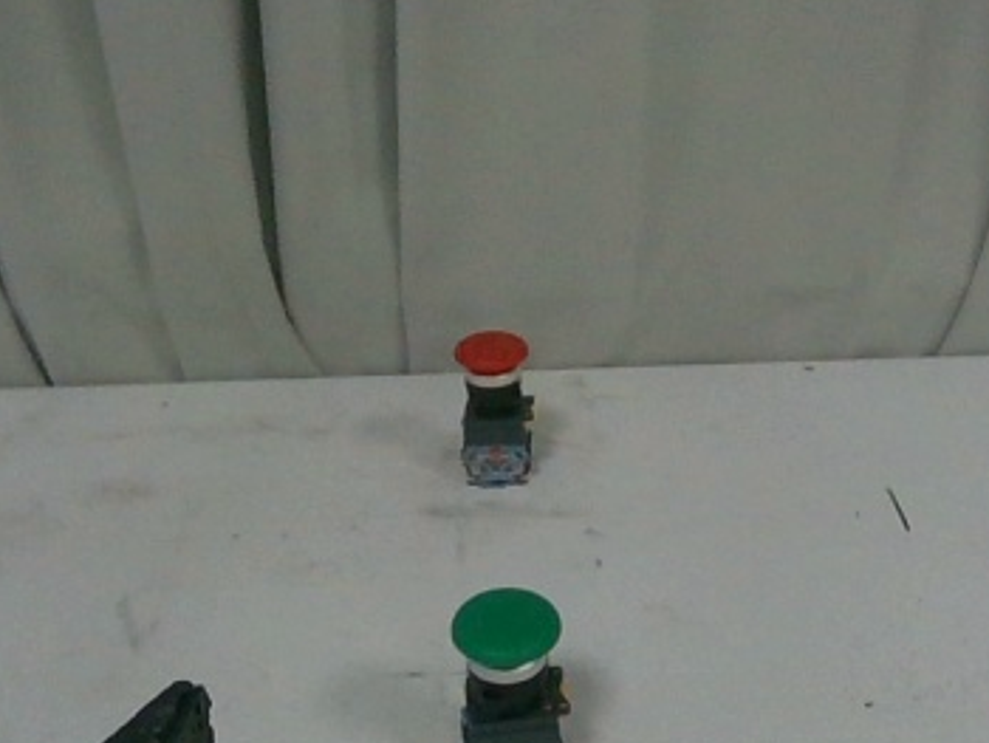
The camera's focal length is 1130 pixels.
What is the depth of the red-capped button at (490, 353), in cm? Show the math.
True size: about 3.6 cm
Edges: (456, 353), (526, 353)
Apparent size = 526 - 456 = 70 px
Distance from the camera = focal length * true size / apparent size = 1130 * 3.6 / 70 = 58.1 cm
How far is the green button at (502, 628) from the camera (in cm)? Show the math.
True size: about 3.7 cm
Edges: (453, 628), (560, 628)
Apparent size = 560 - 453 = 107 px
Distance from the camera = focal length * true size / apparent size = 1130 * 3.7 / 107 = 39.1 cm
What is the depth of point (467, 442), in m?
0.587
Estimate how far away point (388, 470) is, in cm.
61.7
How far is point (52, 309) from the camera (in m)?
0.671
